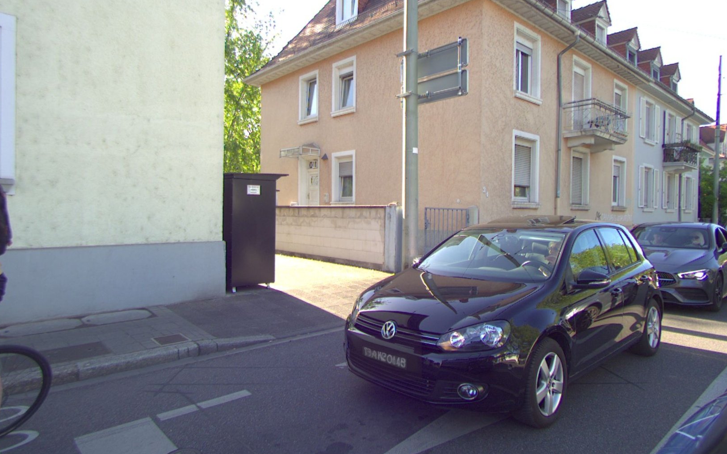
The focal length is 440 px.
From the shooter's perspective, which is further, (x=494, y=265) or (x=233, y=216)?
(x=233, y=216)

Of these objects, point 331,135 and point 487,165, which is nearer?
point 487,165

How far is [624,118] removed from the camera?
20390 mm

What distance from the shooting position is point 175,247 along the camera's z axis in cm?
651

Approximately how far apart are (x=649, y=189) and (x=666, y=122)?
3904 millimetres

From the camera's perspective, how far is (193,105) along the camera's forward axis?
668cm

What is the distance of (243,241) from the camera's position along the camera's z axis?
24.2ft

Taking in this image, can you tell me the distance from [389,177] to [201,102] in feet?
28.4

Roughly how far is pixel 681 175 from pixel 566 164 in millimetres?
14790

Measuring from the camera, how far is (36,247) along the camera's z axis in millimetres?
5296

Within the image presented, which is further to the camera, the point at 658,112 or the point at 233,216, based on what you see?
the point at 658,112

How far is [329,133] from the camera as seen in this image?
1692 cm

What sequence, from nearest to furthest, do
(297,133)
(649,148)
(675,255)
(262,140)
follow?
(675,255) < (297,133) < (262,140) < (649,148)

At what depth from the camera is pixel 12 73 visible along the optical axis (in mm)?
5078

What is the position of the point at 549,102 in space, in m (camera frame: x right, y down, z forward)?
(6.08, -3.92, 14.88)

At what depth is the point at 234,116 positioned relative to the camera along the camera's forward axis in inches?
1150

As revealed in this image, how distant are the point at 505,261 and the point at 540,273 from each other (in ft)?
2.24

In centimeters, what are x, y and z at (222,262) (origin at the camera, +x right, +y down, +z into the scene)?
(-229, 55, 705)

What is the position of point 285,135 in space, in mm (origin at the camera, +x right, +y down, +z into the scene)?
(-3426, -3855, 19117)

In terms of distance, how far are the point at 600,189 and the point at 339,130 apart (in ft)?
34.5

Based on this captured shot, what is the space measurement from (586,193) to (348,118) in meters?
9.58

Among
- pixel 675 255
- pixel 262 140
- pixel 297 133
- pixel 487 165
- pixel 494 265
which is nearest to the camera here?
pixel 494 265

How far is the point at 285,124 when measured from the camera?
19101mm
